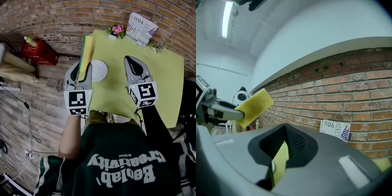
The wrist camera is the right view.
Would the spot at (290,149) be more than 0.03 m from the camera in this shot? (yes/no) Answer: yes
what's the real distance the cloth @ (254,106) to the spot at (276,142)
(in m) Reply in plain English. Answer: 0.150 m or so.
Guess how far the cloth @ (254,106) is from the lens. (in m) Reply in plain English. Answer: 0.172 m or so.
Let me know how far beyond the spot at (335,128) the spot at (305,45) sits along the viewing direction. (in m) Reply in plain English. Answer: Estimated 0.097 m.
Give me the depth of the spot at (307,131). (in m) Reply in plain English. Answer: Its depth is about 0.083 m.
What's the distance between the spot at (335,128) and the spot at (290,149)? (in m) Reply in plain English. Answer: Looks like 0.296 m.
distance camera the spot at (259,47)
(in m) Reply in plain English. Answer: Roughly 1.529 m.
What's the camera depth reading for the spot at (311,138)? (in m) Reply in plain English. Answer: Somewhere near 0.067 m.
